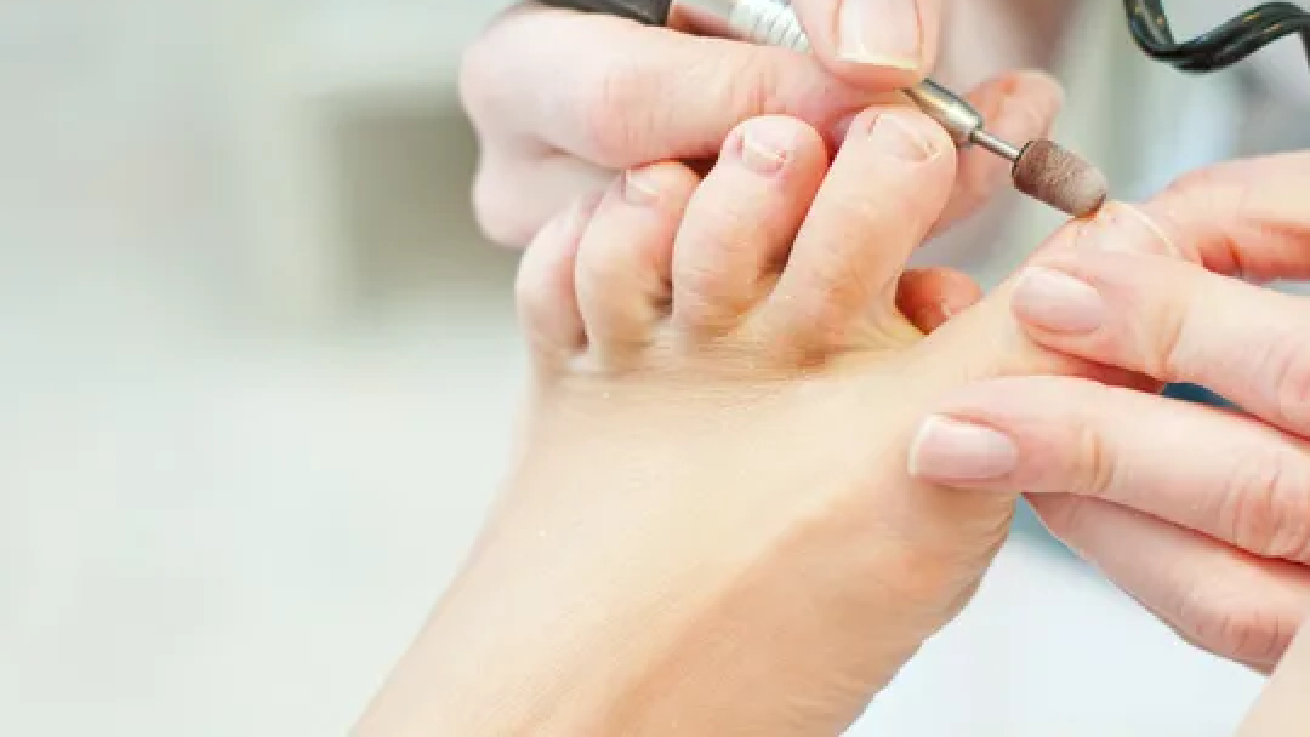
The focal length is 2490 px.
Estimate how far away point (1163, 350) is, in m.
0.314
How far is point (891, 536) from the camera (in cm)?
32.9
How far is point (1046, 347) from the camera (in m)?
0.323
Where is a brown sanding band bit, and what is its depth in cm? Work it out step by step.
Pixel: (1027, 161)
Opposite edges: (908, 88), (1102, 204)
Size in the image = sqrt((1102 - 908)^2 + (204 - 88)^2) = 226 px
True size ≈ 2.9 cm
Distance from the camera = focal length * true size / size in the image = 2490 * 2.9 / 226 = 32.0 cm
